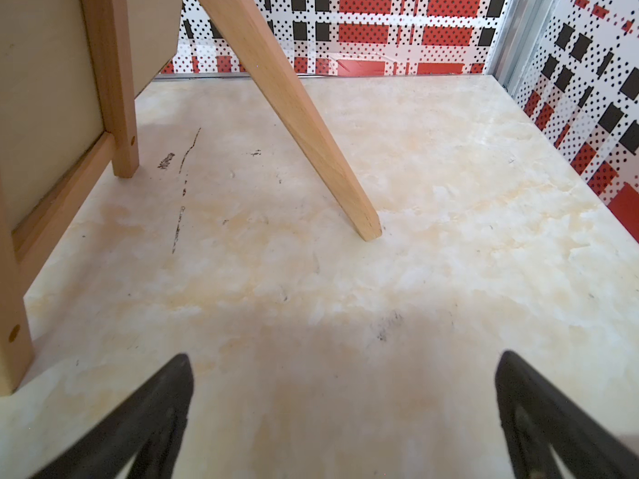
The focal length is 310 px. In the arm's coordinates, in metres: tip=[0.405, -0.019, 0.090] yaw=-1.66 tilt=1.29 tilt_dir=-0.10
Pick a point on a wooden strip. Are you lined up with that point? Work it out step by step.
Wooden strip: at (38, 234)
Going straight down, the gripper lands at: (335, 440)
Error right in the image ≈ -0.154 m
Error up in the image ≈ 0.067 m
Image right, in the arm's axes = (cos(yaw), sin(yaw)) = (cos(-1.66), sin(-1.66)) = (-0.089, -0.996)
Image up, in the arm's axes = (-sin(yaw), cos(yaw)) = (0.996, -0.089)
Move = error right · image right + error up · image up = -0.154 · (-0.089, -0.996) + 0.067 · (0.996, -0.089) = (0.080, 0.147) m
Goal = tip + move = (0.405, -0.019) + (0.080, 0.147) = (0.485, 0.128) m
Distance to move = √(0.080² + 0.147²) = 0.167 m
Lined up (within 0.02 m)? 0.167 ≥ 0.02, so no
